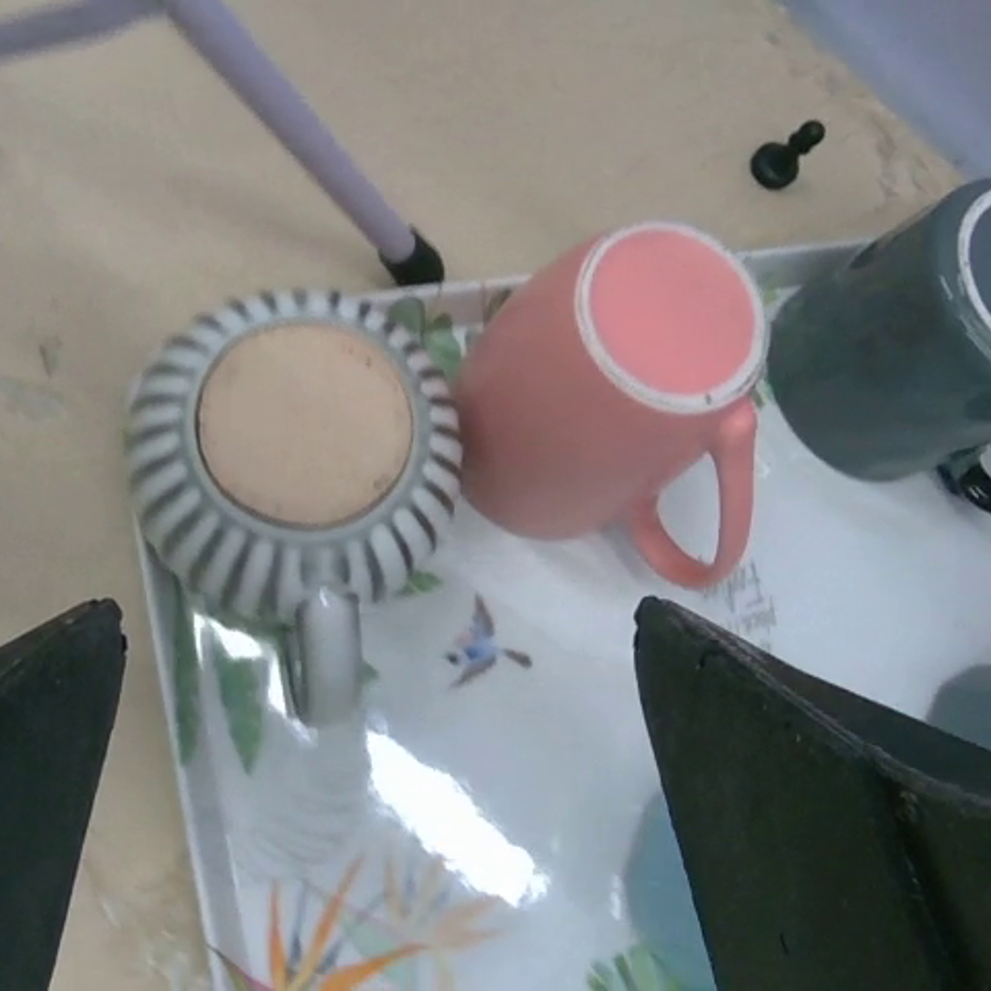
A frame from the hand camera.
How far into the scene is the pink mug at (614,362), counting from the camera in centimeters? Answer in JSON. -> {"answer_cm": 23.5}
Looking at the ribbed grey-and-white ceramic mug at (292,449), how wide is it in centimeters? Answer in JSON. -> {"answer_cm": 9.6}
